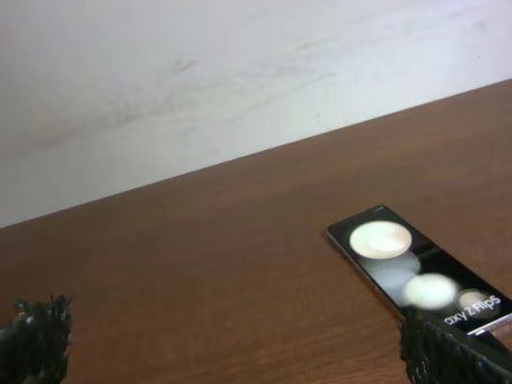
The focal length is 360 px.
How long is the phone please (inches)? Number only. 6.7
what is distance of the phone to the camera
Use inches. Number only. 11.7
